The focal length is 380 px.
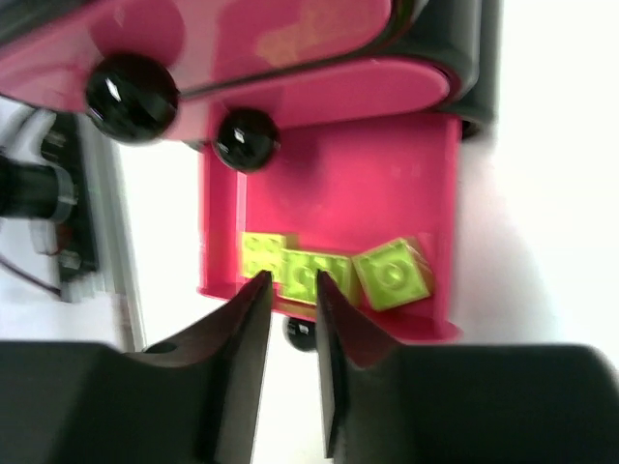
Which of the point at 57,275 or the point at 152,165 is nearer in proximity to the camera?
the point at 152,165

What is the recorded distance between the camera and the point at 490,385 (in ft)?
0.104

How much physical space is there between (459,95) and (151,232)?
30.4 cm

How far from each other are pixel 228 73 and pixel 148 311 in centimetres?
28.9

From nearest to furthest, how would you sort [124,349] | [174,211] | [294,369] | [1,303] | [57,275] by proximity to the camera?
[294,369] → [174,211] → [124,349] → [57,275] → [1,303]

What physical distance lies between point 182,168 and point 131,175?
0.257 ft

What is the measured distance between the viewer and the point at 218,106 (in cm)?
17.0

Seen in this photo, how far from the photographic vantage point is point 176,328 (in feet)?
1.111

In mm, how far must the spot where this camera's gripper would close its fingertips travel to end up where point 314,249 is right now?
103

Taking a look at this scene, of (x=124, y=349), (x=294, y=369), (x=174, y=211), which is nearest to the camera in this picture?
(x=294, y=369)

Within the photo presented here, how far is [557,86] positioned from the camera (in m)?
0.189

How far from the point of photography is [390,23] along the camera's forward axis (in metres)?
0.100

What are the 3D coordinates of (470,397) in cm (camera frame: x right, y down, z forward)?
(1.3, 1.3, 3.1)

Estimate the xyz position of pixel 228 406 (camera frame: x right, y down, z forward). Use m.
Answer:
(-0.017, 0.035, 0.078)

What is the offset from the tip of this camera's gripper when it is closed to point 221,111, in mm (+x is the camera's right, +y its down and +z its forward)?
(-35, -75, 27)

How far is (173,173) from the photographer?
1.137 ft

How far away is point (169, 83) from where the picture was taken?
12.8 cm

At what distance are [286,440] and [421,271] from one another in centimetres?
16.6

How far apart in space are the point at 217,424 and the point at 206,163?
0.719 feet

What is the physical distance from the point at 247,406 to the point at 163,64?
113mm

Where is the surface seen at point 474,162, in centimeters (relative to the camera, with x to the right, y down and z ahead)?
(9.2, -4.2, 21.0)

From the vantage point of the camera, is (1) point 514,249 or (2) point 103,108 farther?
(1) point 514,249

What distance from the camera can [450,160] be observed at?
175 millimetres

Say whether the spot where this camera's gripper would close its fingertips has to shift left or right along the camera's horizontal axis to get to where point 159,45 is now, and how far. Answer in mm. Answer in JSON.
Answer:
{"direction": "left", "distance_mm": 40}

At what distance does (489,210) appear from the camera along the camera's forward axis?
0.205 m

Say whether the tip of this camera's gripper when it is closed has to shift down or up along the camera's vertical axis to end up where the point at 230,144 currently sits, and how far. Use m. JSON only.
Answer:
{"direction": "up", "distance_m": 0.058}

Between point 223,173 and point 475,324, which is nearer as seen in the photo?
point 475,324
